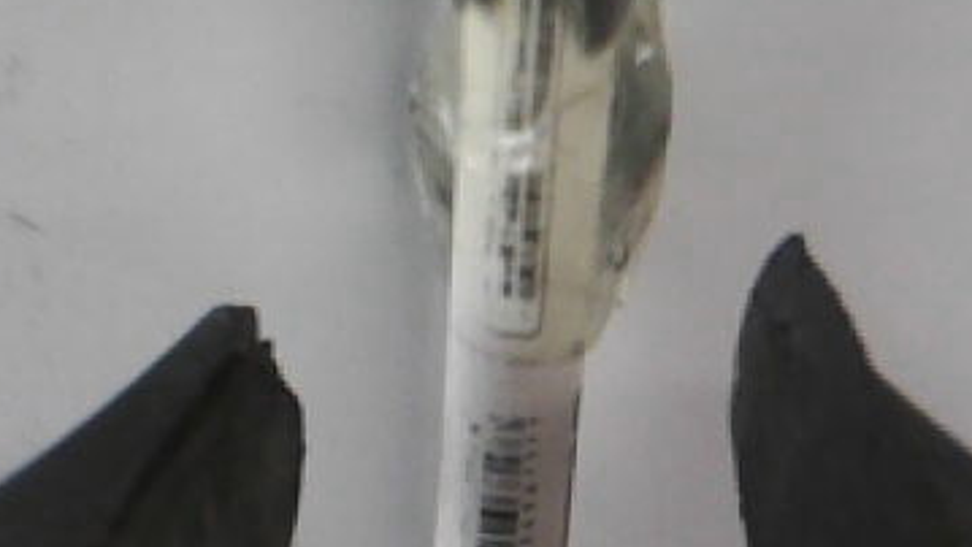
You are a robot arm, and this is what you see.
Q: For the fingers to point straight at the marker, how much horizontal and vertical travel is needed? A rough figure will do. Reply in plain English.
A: 0 cm right and 3 cm up should do it.
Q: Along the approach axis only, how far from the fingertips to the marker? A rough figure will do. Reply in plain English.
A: 2 cm in the pointing direction.
